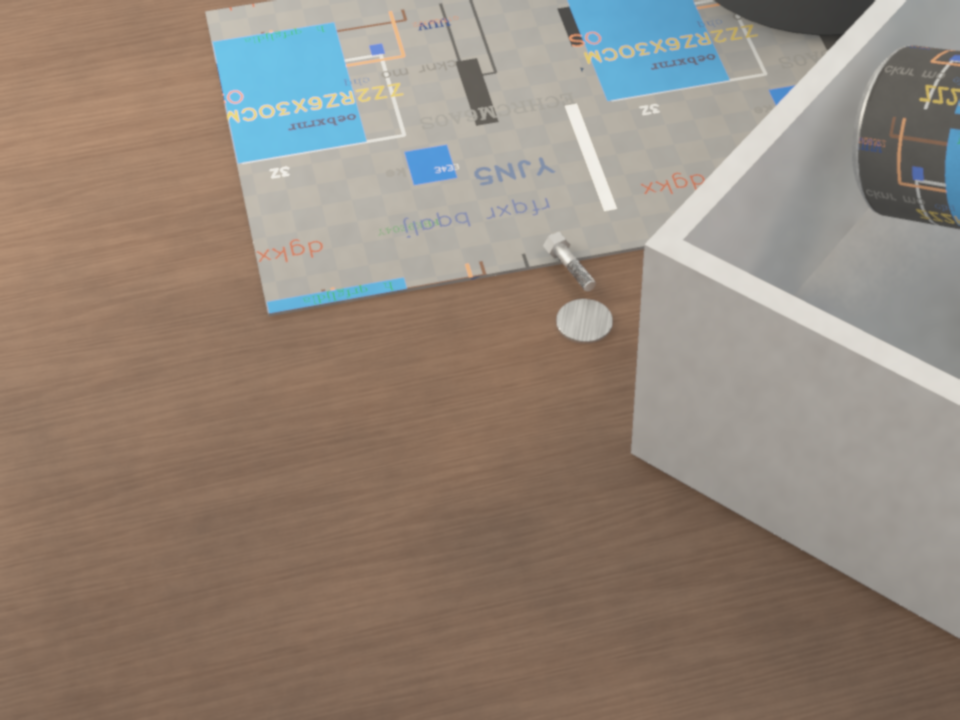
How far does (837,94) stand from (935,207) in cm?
6.2

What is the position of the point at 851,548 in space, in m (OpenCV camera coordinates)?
(0.138, 0.070, 0.722)

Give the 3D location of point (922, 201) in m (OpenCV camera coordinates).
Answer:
(0.164, -0.059, 0.723)

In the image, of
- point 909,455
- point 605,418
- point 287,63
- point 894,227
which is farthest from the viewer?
point 287,63

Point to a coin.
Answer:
(584, 321)

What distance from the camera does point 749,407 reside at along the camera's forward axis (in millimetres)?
706

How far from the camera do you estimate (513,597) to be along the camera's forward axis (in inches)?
28.89

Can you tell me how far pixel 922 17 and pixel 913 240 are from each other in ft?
0.332

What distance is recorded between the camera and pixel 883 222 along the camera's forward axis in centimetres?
84.9

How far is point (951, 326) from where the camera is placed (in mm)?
810

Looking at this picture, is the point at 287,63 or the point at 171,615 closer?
the point at 171,615

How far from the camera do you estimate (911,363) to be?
25.40 inches

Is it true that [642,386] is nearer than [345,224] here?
Yes

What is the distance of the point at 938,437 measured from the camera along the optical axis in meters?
0.650

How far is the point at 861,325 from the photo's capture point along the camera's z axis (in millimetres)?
811

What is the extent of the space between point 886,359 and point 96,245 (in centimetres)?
37.3

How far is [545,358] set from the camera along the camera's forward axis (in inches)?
31.87

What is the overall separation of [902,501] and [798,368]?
62 millimetres
